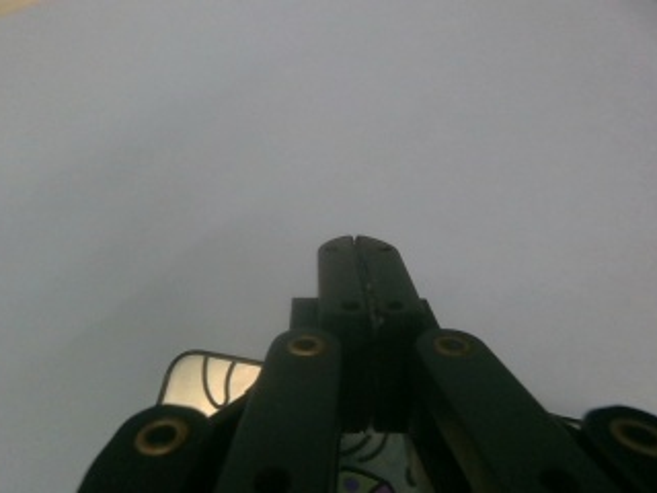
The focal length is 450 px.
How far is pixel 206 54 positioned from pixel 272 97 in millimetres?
44

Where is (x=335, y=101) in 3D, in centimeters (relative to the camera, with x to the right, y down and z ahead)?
(0.3, -7.2, 22.3)

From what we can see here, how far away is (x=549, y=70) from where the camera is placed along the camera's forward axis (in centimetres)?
25.0

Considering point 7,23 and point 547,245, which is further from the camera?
point 7,23

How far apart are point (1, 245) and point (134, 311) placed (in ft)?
0.202

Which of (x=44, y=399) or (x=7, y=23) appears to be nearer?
(x=44, y=399)

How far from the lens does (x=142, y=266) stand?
0.569 ft

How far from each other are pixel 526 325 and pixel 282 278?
0.327 feet

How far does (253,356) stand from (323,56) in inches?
6.33

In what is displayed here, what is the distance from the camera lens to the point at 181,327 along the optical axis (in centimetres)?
16.5

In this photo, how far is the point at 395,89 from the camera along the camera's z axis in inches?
9.10

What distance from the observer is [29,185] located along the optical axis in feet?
0.599

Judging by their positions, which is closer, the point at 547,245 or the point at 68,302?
the point at 68,302

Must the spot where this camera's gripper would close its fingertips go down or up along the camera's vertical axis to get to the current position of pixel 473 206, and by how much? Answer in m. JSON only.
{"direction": "up", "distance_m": 0.026}

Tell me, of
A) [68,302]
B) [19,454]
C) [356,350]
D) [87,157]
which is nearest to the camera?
[356,350]

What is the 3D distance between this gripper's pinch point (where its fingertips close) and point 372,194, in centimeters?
9.4

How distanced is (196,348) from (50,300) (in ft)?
0.193

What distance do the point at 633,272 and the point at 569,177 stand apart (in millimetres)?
51

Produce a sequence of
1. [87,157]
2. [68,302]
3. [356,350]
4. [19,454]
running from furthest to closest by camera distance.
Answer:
[87,157] → [68,302] → [19,454] → [356,350]

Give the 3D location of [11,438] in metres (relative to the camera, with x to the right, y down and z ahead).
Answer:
(-0.105, 0.064, 0.142)

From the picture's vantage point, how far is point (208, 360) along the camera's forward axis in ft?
0.520

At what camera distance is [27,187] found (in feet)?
0.597

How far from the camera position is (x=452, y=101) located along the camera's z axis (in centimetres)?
23.2

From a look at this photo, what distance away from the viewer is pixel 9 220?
0.175 m

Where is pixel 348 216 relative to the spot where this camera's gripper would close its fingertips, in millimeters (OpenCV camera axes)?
(3, -20, 81)

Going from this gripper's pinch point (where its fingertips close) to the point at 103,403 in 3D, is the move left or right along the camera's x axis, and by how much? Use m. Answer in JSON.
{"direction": "left", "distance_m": 0.083}

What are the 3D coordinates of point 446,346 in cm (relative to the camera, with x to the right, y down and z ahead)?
(1.9, 1.6, 7.3)
